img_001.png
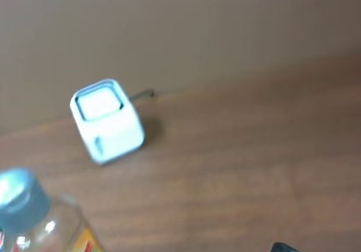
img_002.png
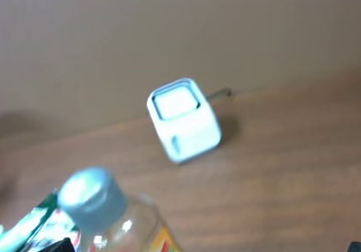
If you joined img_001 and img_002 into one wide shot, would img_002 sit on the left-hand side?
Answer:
Yes.
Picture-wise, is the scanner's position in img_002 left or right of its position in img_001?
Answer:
Right.
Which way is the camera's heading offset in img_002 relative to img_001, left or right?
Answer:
Left.
